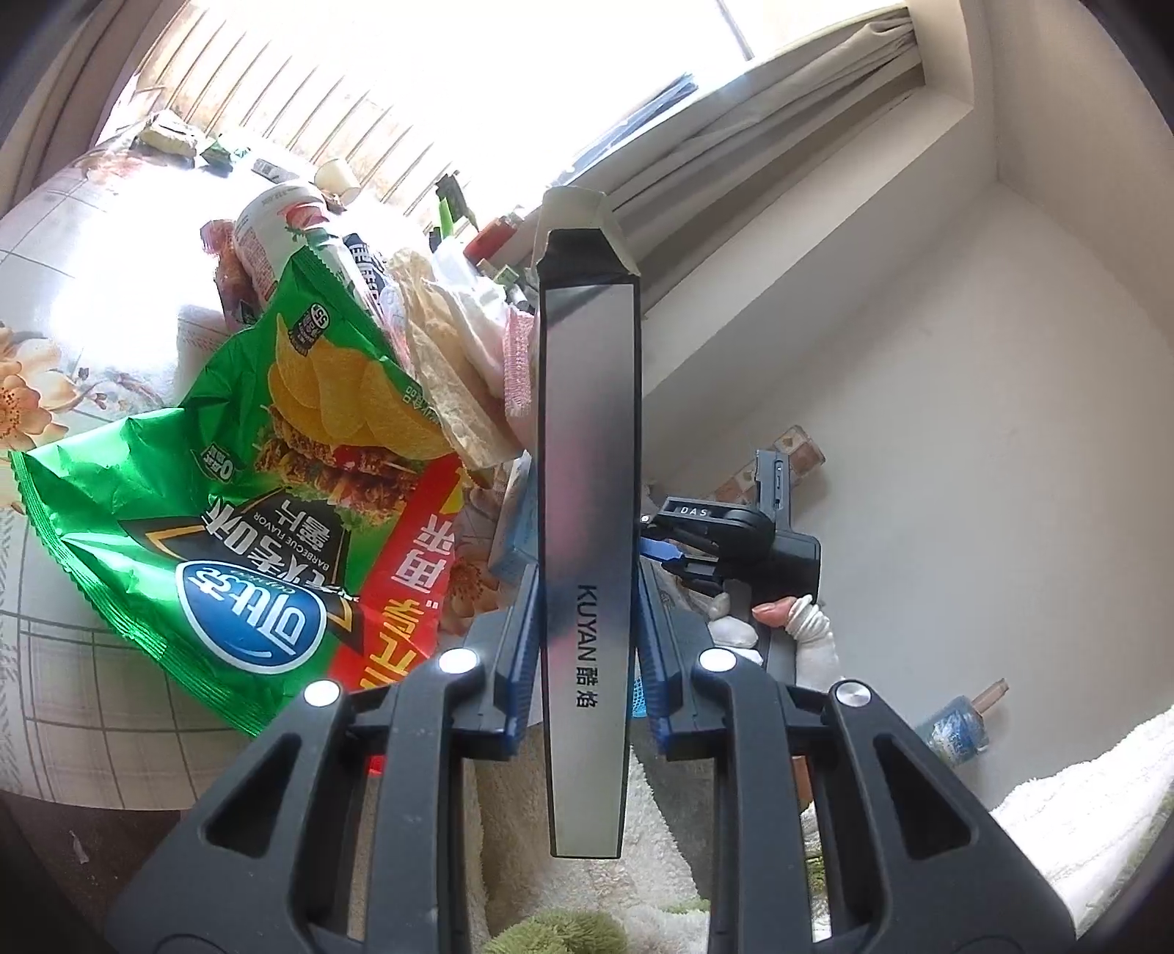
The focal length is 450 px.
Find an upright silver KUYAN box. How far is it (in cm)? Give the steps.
Pixel: (587, 514)
Endpoints: (538, 524), (638, 523)
Apparent size = sqrt((638 - 538)^2 + (524 - 523)^2) = 100 px
Real size ≈ 2.4 cm
Distance = focal length * real size / apparent size = 450 * 2.4 / 100 = 10.8 cm
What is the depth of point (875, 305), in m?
1.67
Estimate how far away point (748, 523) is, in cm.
31.2
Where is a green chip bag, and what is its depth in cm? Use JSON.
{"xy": [242, 499], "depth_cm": 16.7}
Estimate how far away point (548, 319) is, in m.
0.10
